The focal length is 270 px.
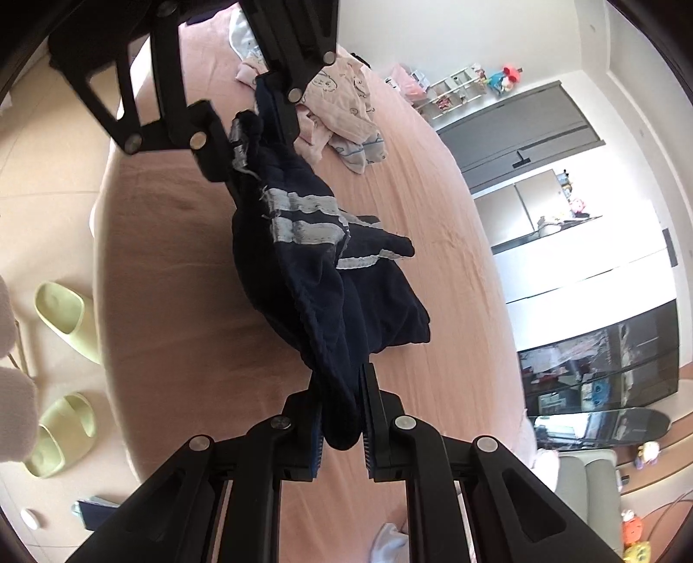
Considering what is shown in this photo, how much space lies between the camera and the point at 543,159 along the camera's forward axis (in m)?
1.83

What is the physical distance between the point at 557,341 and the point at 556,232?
90.1 centimetres

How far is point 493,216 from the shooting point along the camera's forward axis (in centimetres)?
198.7

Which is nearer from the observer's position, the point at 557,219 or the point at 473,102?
the point at 557,219

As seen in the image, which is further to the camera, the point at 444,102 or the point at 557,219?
the point at 444,102

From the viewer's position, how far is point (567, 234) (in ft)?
5.18

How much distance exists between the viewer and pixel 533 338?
184.7 cm

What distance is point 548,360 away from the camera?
1806 millimetres

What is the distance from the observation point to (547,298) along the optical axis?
1.75 m

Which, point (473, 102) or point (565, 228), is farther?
point (473, 102)

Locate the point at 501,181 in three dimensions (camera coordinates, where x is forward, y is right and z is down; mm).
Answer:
(2165, 1551, -1173)

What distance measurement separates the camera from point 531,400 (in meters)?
1.91

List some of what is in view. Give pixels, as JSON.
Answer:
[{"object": "pink printed garment", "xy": [341, 108]}, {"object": "shorts", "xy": [320, 269]}]

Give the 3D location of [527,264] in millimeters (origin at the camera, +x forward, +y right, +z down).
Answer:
(1840, 1506, -277)

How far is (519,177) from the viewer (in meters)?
1.86

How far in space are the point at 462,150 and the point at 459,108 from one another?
494 millimetres

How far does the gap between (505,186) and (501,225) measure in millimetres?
415

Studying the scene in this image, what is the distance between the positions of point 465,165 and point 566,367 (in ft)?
7.35
